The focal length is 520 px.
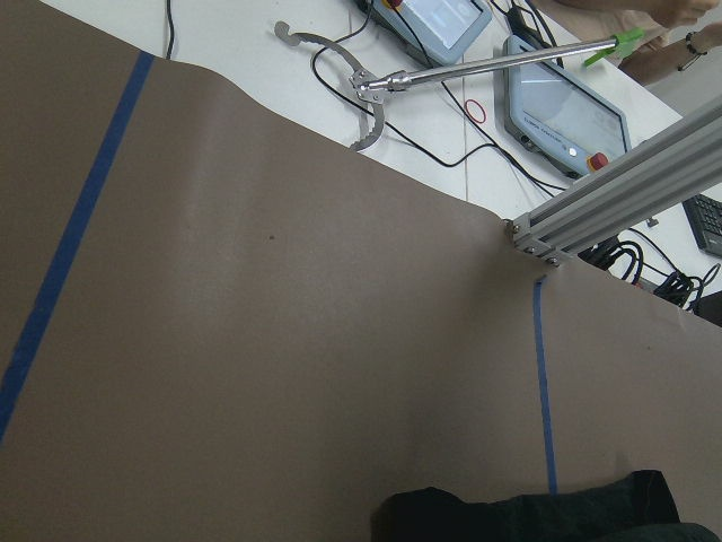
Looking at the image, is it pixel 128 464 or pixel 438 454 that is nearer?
pixel 128 464

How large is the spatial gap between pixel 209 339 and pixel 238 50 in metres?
0.389

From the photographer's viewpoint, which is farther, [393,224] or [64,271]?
[393,224]

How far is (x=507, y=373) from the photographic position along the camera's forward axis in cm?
46.0

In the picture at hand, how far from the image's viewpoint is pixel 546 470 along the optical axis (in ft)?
1.432

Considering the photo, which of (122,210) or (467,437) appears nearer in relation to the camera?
(122,210)

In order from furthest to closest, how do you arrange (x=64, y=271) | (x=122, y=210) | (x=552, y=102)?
(x=552, y=102) > (x=122, y=210) > (x=64, y=271)

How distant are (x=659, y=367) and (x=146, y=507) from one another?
1.811ft

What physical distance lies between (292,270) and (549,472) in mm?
273

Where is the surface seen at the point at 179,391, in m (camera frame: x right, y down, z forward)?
(-0.107, 0.069, 0.310)

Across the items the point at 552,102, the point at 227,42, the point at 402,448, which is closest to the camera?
the point at 402,448

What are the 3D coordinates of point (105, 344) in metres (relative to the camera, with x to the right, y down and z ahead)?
(-0.146, 0.040, 0.298)

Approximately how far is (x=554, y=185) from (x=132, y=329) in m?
0.705

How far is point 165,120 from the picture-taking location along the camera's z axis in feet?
1.233

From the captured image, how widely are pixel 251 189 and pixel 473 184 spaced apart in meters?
0.410

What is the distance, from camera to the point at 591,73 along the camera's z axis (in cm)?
107.4

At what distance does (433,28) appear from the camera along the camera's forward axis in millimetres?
762

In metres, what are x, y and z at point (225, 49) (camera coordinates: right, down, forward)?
(-0.150, -0.248, 0.577)

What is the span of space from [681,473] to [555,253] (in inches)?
10.34

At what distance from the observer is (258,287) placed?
36.4 centimetres

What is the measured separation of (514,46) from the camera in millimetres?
882

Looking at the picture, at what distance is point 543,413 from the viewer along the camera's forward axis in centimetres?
46.4

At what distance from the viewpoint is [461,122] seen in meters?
0.764
